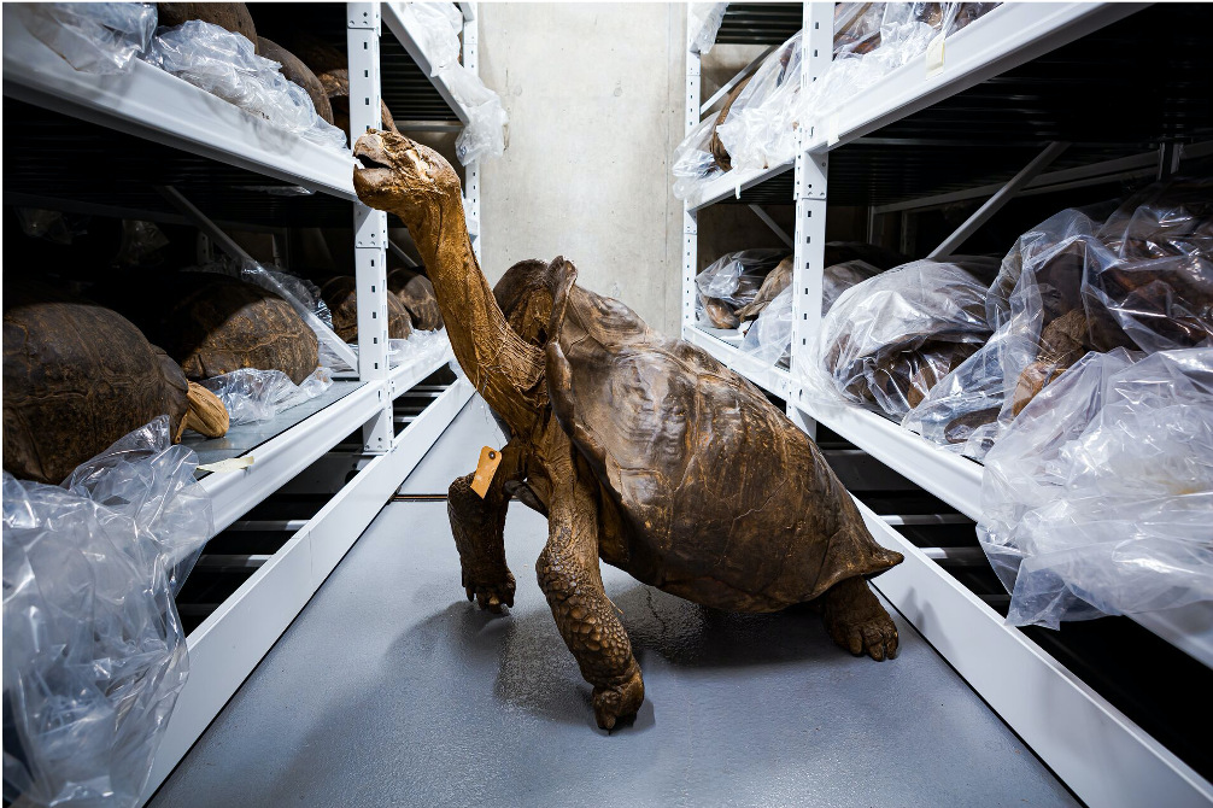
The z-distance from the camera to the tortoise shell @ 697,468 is 160 cm.
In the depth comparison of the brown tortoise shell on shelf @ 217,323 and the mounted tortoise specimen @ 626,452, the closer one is the mounted tortoise specimen.
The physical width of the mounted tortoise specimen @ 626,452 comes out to 60 cm.
